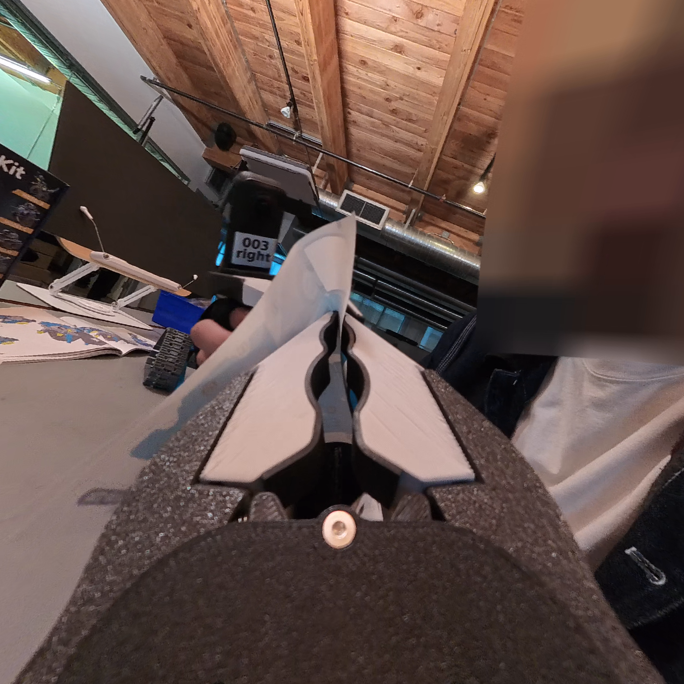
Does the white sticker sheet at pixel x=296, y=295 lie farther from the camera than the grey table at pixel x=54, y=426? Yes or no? no
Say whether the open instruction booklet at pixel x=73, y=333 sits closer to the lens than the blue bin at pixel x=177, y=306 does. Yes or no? yes
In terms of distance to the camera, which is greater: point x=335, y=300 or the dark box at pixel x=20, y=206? the dark box at pixel x=20, y=206
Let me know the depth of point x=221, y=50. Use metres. 3.057 m
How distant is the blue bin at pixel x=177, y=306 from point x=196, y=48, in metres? 4.505 m
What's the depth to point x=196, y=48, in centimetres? 351.3 cm
